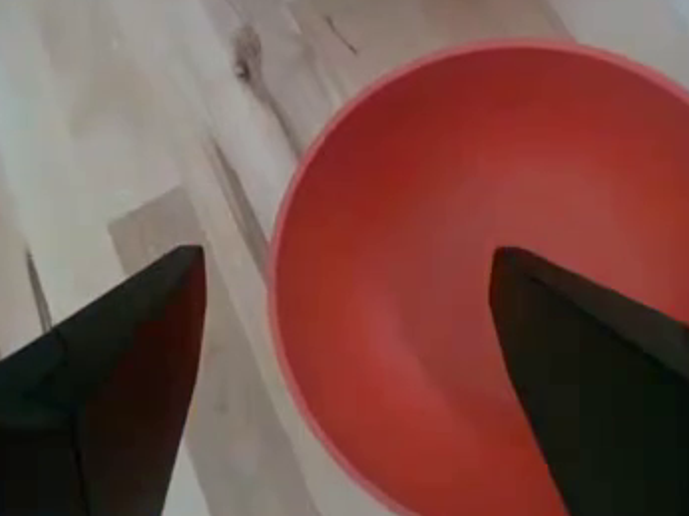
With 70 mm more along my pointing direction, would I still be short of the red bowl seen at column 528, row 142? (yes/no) yes
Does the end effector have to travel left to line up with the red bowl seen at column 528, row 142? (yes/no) no
